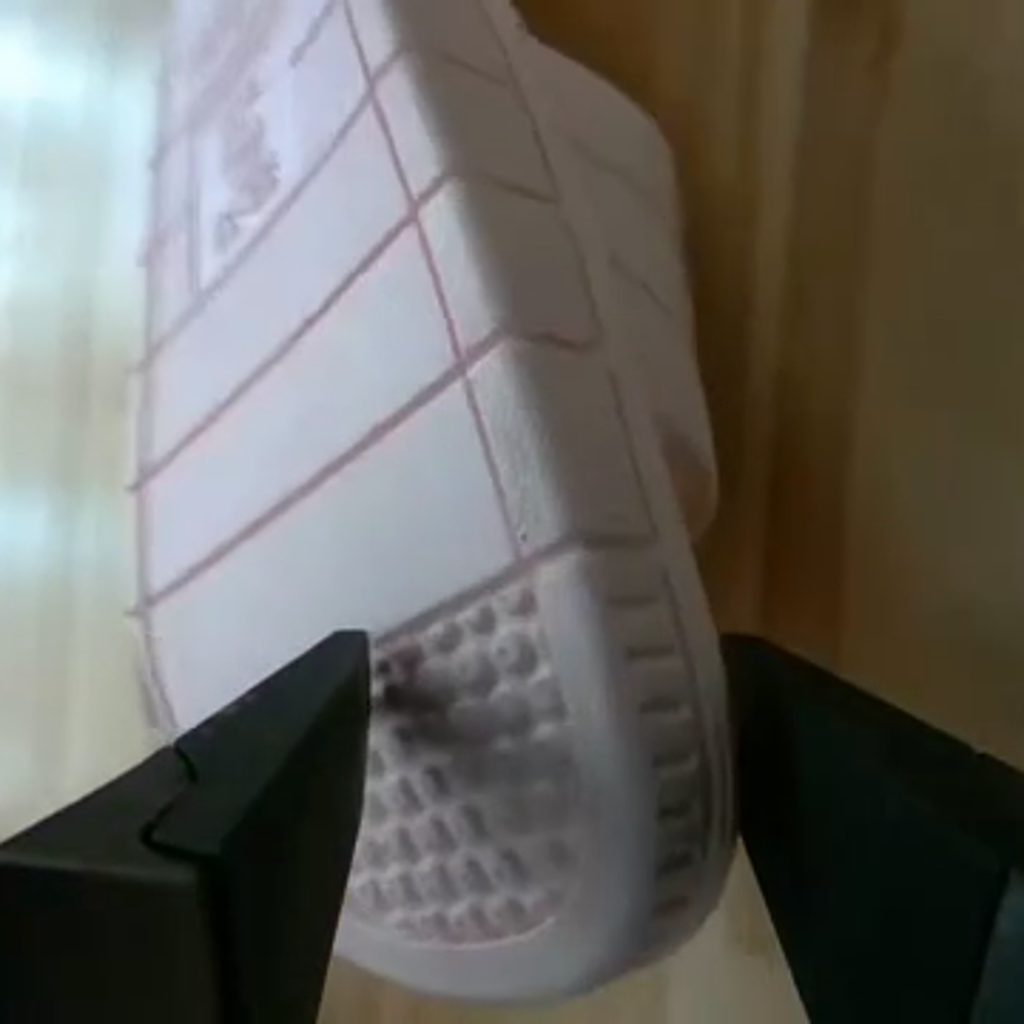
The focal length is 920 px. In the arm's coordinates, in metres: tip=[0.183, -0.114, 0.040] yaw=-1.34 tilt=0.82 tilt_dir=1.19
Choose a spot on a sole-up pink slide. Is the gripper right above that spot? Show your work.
Sole-up pink slide: at (388, 374)
Going straight down, the gripper lands at: (561, 680)
Offset right in the image ≈ -0.019 m
Offset up in the image ≈ 0.038 m
Image right, in the arm's axes = (cos(yaw), sin(yaw)) = (cos(-1.34), sin(-1.34)) = (0.229, -0.973)
Image up, in the arm's axes = (-sin(yaw), cos(yaw)) = (0.973, 0.229)
Move = offset right * image right + offset up * image up = -0.019 * (0.229, -0.973) + 0.038 * (0.973, 0.229) = (0.033, 0.027) m
Target = tip + move = (0.183, -0.114) + (0.033, 0.027) = (0.216, -0.087) m
Distance to move = sqrt(0.033^2 + 0.027^2) = 0.043 m
Lined up (within 0.02 m)? 0.043 >= 0.02, so no
